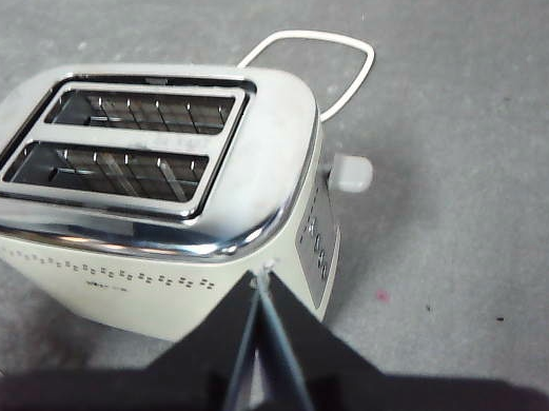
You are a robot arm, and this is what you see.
<question>Left of the end effector or right of it, where's the toaster near (134,187)?</question>
<answer>Left</answer>
<question>Distance the end effector must still advance to come level with the toaster near (134,187) (cm)? A rough figure will do.</question>
<answer>Approx. 21 cm</answer>
